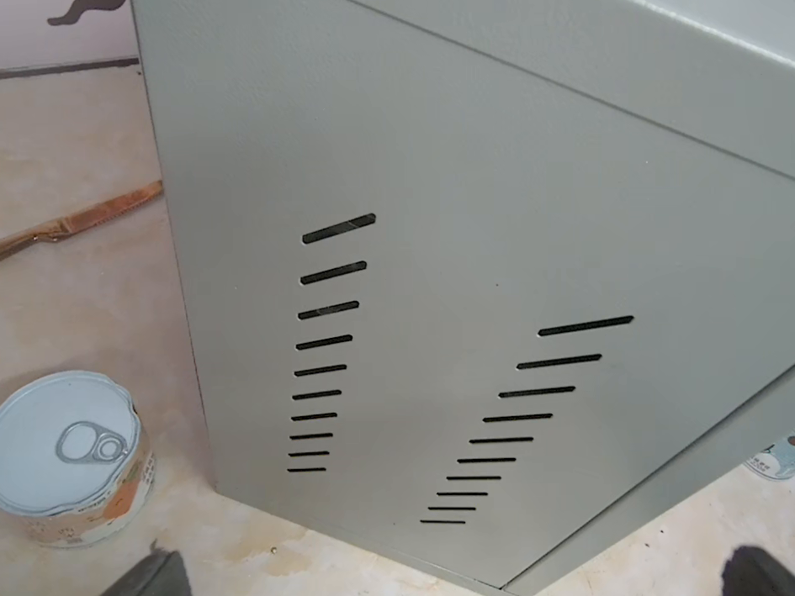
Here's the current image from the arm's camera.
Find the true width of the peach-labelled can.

about 8.9 centimeters

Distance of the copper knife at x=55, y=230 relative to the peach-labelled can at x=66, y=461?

about 21.2 centimeters

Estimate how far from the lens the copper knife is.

about 43.5 centimeters

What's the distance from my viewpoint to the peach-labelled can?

about 29.5 centimeters

